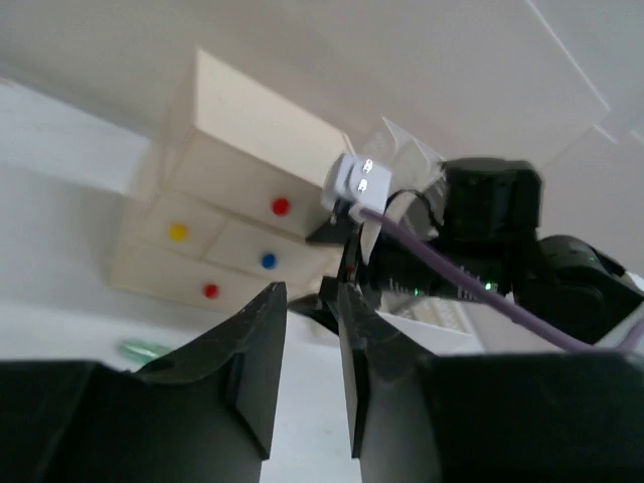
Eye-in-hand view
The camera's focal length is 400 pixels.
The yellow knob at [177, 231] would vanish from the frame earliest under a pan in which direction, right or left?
right
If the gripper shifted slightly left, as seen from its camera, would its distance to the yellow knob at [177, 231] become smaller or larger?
smaller
